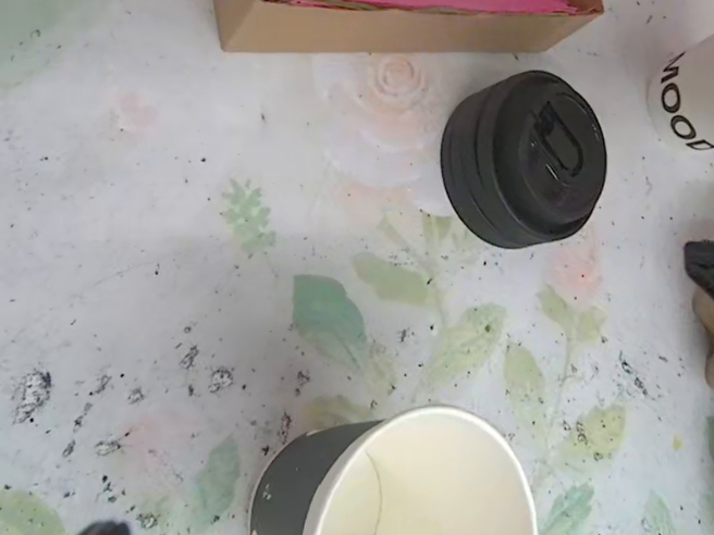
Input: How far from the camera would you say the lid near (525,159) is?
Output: ~37.6 centimeters
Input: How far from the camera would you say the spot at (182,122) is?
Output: ~35.3 centimeters
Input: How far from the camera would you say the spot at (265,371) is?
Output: ~35.7 centimeters
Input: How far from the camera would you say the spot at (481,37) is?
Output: ~39.8 centimeters
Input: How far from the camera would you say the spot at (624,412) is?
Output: ~43.9 centimeters
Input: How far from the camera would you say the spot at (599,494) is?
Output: ~42.5 centimeters
